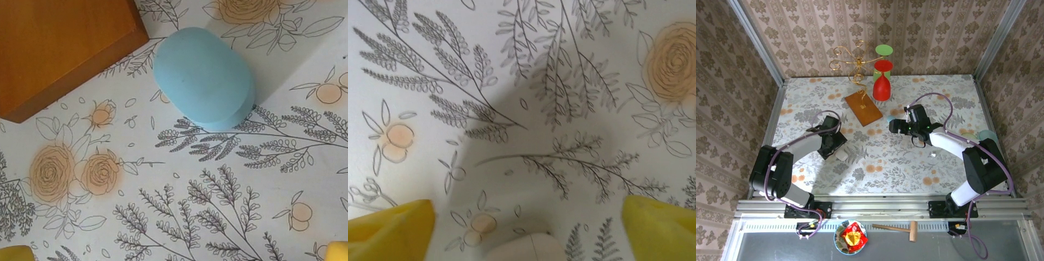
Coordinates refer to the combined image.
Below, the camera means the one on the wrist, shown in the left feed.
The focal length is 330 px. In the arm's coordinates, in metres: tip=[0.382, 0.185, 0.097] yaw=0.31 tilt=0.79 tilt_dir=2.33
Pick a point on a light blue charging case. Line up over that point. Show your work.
Light blue charging case: at (204, 79)
Spot straight below the gripper: (243, 243)
Error right in the image: about -0.007 m
Error up in the image: about 0.079 m
Image right, in the arm's axes = (cos(yaw), sin(yaw)) = (cos(0.31), sin(0.31)) = (0.952, 0.305)
Image up, in the arm's axes = (-sin(yaw), cos(yaw)) = (-0.305, 0.952)
Move = error right * image right + error up * image up = -0.007 * (0.952, 0.305) + 0.079 * (-0.305, 0.952) = (-0.031, 0.073) m
Target = tip + move = (0.382, 0.185) + (-0.031, 0.073) = (0.351, 0.258) m
Length of the move = sqrt((-0.031)^2 + 0.073^2) = 0.079 m
Lined up to begin with (within 0.02 m)? 0.079 >= 0.02, so no
